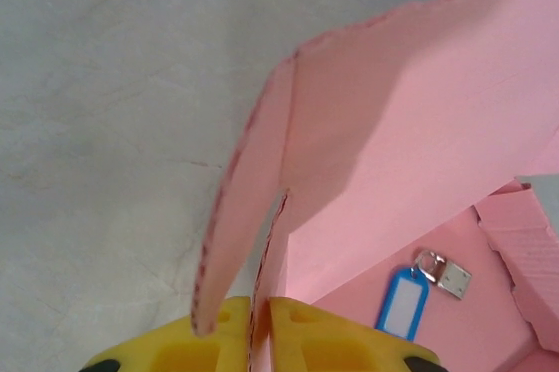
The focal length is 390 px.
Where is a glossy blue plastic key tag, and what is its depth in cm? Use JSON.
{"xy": [400, 313], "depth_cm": 21.4}
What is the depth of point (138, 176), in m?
0.21
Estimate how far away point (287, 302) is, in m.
0.09
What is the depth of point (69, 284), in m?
0.19
